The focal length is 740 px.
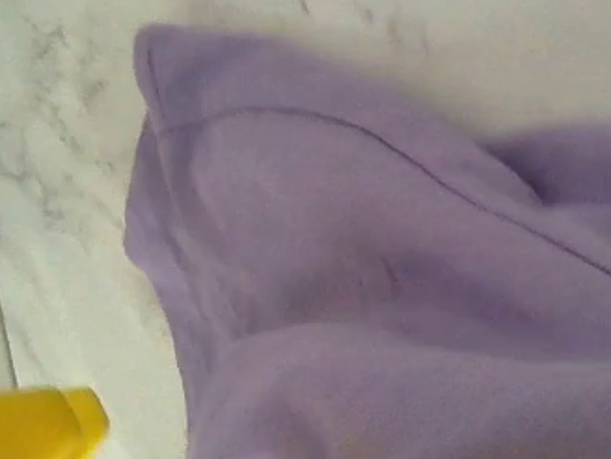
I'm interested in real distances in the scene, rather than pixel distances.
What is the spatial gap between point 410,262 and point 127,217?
134mm

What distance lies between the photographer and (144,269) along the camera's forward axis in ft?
0.867

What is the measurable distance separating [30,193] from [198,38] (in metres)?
0.185

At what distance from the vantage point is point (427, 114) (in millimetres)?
156

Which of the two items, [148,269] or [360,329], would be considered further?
[148,269]

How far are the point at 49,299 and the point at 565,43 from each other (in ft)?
1.002

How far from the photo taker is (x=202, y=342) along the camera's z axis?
25.4 centimetres

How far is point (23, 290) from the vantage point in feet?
1.319

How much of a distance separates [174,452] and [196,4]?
0.182 metres

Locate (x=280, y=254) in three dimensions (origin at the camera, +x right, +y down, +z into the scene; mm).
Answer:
(-6, 7, 191)

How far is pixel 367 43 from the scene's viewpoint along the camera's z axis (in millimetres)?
169

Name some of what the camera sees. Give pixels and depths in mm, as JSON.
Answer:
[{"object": "lavender t-shirt", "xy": [505, 327], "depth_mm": 135}]

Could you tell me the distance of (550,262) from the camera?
0.129 metres

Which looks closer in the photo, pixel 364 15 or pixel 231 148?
pixel 364 15

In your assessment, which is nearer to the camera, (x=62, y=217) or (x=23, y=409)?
(x=23, y=409)

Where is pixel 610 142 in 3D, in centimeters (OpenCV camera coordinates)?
(5.4, -1.5, 12.7)

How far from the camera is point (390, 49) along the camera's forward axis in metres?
0.163

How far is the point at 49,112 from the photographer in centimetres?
31.7
